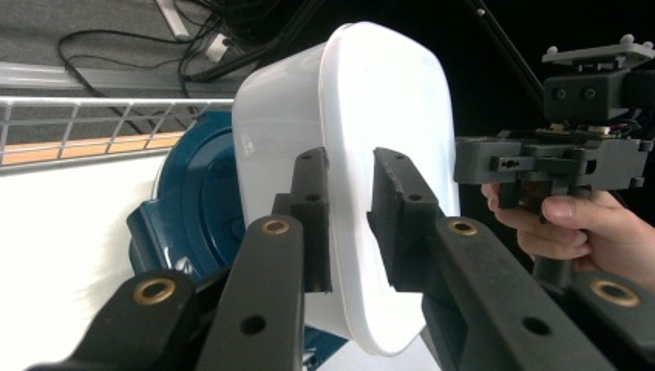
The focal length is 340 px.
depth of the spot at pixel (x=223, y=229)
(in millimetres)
164 mm.
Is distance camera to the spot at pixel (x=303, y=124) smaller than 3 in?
No.
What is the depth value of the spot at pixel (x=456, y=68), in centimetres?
120.4 cm.
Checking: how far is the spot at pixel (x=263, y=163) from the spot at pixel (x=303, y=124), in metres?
0.038 m.
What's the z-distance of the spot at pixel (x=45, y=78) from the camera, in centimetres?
107.5 cm.
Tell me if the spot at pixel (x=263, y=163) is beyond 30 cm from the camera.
No.
